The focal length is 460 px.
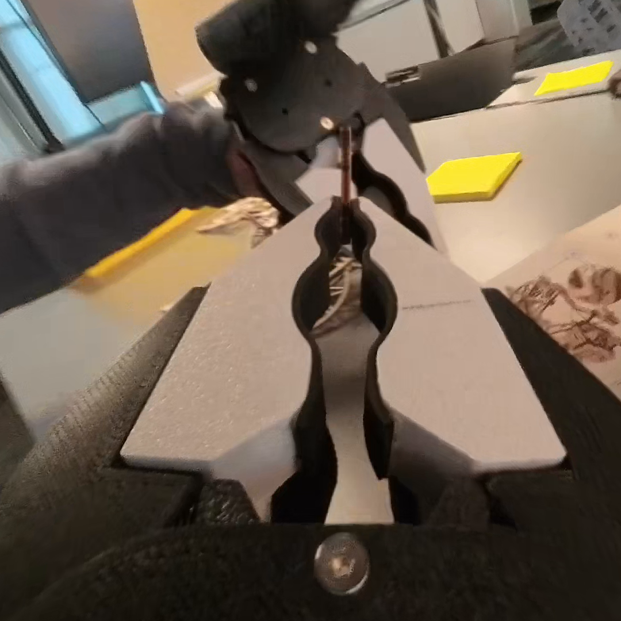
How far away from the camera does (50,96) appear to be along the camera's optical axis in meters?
2.640

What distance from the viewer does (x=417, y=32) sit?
4202mm

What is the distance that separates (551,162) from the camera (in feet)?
1.229

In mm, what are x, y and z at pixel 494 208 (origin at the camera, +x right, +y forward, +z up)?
(149, 353, 84)

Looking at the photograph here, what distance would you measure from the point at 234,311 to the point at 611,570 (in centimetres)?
6.8

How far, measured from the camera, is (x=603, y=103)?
43.2 cm

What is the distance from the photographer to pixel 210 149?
0.891 feet

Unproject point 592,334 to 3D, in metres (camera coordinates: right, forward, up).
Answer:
(0.123, 0.196, -0.009)

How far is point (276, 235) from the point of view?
113 mm

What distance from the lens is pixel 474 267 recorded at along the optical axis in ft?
0.989

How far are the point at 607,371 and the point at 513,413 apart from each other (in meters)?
0.147

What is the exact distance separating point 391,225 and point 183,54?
2.651ft

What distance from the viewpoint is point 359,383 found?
0.861 feet

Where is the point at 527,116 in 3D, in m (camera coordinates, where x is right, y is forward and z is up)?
(0.250, 0.485, 0.225)

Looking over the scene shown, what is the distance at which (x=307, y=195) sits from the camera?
0.763 ft
